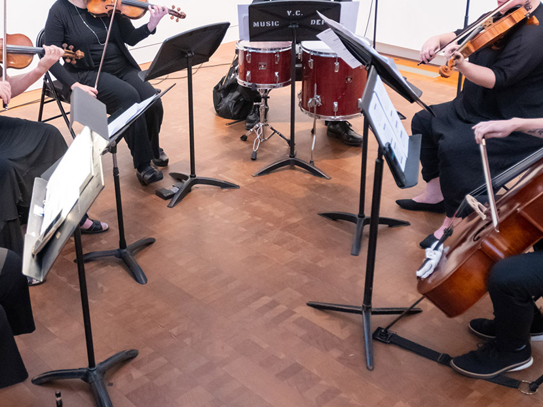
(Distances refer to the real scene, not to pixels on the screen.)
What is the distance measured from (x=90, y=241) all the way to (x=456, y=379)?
2.03m

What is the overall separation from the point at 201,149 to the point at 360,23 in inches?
116

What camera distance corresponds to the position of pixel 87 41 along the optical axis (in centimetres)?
427

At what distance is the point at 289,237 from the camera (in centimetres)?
396

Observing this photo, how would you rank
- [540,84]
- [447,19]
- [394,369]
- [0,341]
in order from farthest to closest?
[447,19] > [540,84] > [394,369] > [0,341]

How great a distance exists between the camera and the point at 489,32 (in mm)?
3483

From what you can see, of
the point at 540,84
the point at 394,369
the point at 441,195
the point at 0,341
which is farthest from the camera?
the point at 441,195

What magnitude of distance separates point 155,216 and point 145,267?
58cm

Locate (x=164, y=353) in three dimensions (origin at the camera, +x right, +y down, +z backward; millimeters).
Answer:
(-463, 634, -3074)

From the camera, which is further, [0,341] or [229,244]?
[229,244]

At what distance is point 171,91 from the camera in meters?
6.20

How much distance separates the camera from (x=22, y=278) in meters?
2.79

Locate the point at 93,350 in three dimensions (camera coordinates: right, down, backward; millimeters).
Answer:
(-707, 579, -2825)

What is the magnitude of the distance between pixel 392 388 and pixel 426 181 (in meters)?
1.67

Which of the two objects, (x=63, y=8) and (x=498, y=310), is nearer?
(x=498, y=310)

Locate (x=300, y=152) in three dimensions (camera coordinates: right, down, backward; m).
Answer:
(0.20, -0.37, -5.07)

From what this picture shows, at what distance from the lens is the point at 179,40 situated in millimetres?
3799

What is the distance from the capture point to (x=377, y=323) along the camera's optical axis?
3329 millimetres

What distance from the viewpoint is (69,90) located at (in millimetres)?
4333

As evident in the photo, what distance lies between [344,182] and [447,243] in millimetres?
1652

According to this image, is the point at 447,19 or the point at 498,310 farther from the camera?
the point at 447,19

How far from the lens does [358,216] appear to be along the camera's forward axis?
3.94 m

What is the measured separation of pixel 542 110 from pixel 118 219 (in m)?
2.21
